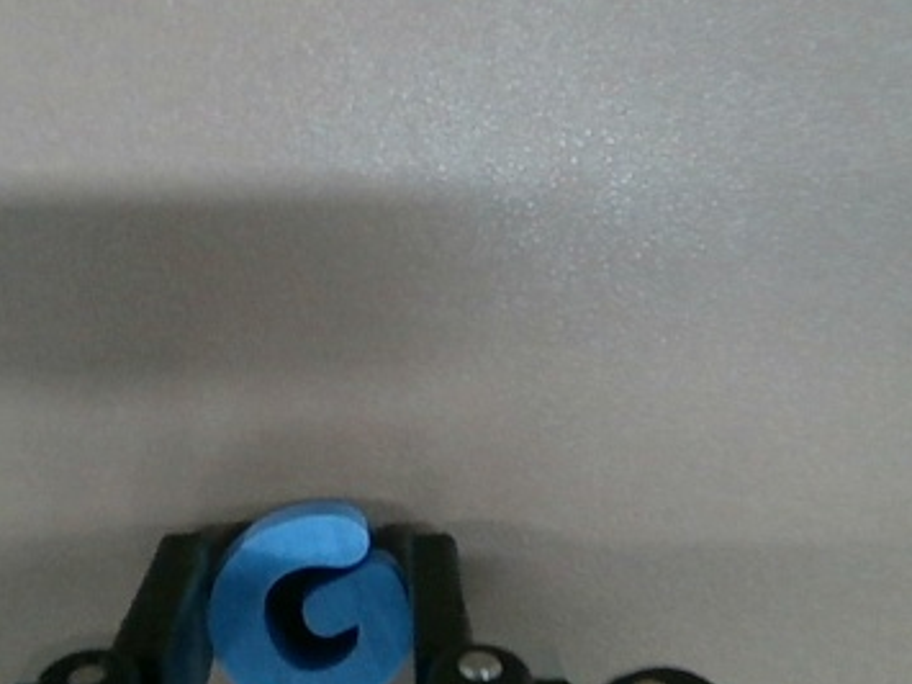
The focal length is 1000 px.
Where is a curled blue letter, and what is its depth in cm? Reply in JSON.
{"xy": [306, 605], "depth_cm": 15.1}
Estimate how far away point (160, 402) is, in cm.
15.5
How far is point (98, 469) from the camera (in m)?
0.155
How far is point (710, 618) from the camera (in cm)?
15.9
